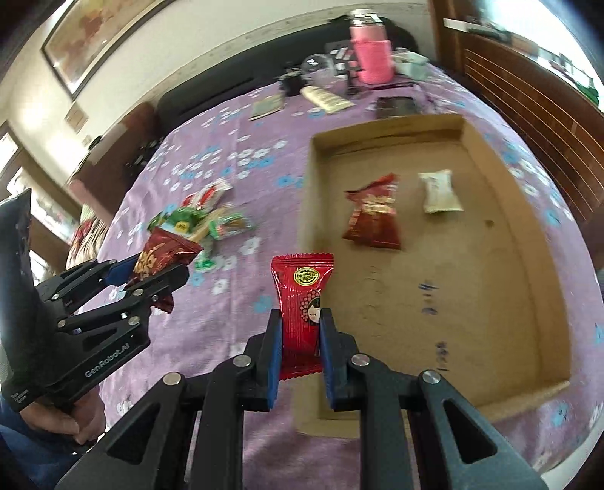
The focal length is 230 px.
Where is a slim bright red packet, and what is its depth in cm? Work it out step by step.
Position in the image: (302, 297)
Edge pixels: (301, 253), (310, 374)
Size in the image = sqrt((310 - 301)^2 + (374 - 253)^2) = 121 px
True size ≈ 6.6 cm
Distance from the camera = focal length * true size / size in the image = 230 * 6.6 / 121 = 12.5 cm
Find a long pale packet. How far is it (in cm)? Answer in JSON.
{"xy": [326, 99], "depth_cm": 37.3}
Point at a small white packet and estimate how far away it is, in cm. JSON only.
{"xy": [440, 192], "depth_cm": 18.2}
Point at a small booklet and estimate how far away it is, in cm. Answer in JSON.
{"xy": [268, 106], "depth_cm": 46.4}
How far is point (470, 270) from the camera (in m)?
0.158
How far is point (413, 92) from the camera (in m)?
0.314
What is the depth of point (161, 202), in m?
0.401
